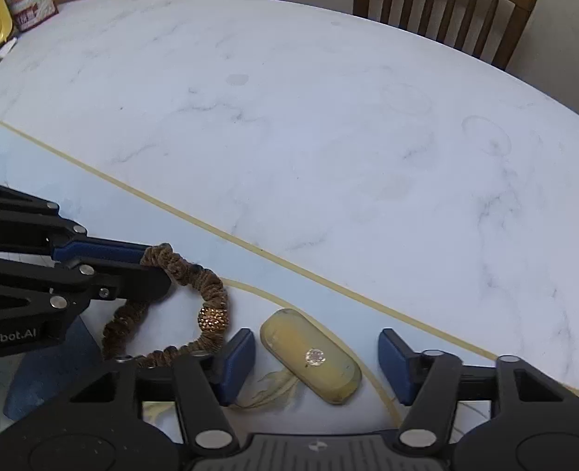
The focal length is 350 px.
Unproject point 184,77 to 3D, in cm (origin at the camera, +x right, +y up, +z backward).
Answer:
(-9.8, 14.6, -28.8)

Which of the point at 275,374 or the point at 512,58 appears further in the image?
the point at 512,58

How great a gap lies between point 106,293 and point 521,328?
219 mm

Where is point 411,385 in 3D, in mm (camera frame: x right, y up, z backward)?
(35, -43, -89)

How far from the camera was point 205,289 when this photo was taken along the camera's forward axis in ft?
0.56

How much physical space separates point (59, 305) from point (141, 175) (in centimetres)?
14.0

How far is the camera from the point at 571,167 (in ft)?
0.74

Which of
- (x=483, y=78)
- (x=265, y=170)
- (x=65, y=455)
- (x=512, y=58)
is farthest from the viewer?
(x=512, y=58)

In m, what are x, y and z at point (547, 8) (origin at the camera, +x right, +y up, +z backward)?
(0.666, 0.630, -0.587)

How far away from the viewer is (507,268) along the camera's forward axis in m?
0.18

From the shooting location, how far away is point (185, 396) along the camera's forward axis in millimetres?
71

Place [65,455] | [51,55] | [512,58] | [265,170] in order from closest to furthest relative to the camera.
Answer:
[65,455]
[265,170]
[51,55]
[512,58]

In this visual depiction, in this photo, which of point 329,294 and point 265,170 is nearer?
point 329,294

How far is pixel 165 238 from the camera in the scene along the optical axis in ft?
0.66

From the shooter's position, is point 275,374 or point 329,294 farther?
point 329,294

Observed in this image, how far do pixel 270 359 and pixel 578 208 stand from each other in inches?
9.92

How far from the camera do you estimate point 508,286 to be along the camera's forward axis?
176 millimetres

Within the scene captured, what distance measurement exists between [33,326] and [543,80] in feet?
3.88

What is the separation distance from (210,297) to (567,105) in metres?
1.16

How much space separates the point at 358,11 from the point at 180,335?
931 mm

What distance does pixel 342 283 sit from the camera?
0.18m

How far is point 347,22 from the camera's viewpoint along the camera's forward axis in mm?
333

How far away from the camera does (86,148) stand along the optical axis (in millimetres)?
249
